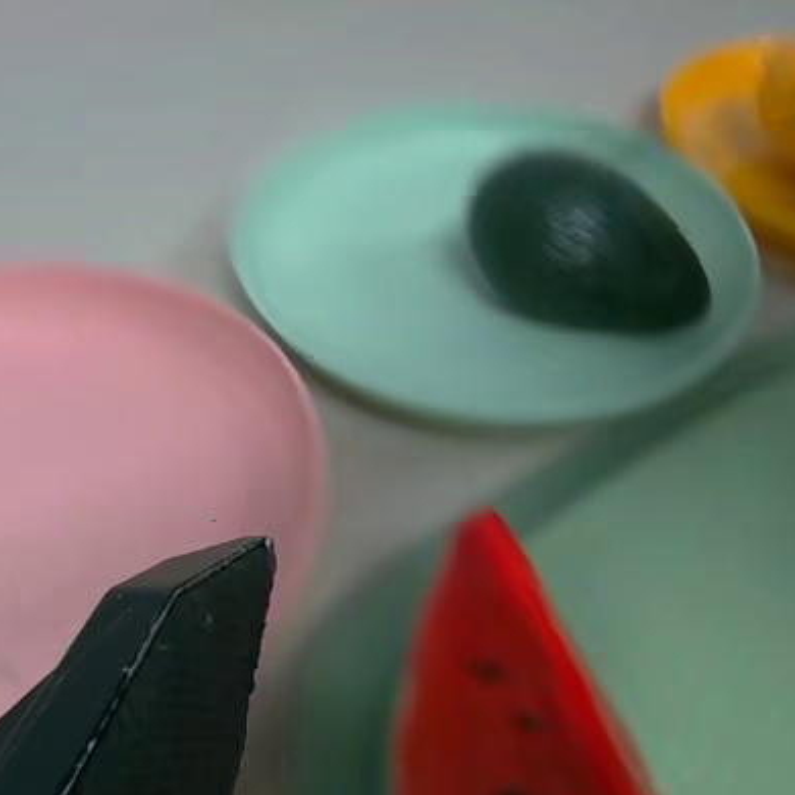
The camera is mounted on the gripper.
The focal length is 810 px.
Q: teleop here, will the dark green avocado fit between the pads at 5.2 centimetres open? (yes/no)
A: no
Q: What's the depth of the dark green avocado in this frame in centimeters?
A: Estimated at 27.7 centimetres.
